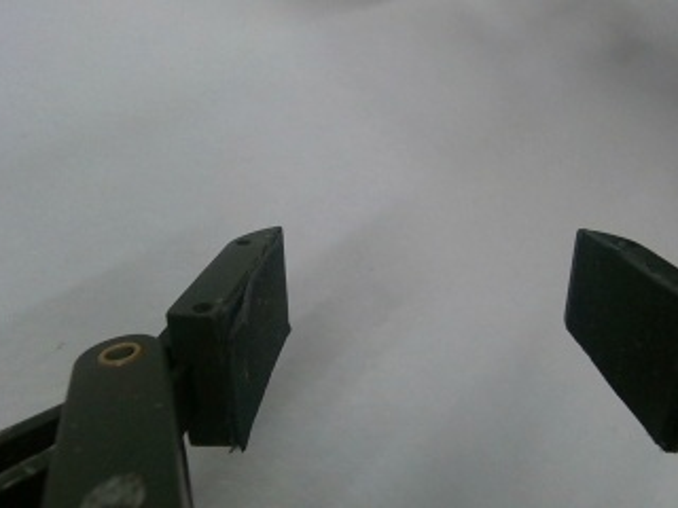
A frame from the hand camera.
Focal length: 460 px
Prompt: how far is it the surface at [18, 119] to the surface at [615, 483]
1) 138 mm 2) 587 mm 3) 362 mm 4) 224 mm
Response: 4) 224 mm

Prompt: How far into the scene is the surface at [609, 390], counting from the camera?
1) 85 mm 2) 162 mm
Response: 2) 162 mm

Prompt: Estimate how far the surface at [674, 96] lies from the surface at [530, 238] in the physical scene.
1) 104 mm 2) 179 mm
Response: 2) 179 mm

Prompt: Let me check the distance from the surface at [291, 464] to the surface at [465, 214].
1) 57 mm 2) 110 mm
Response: 2) 110 mm

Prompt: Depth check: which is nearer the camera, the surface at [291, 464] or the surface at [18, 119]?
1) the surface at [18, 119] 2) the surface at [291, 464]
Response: 2) the surface at [291, 464]

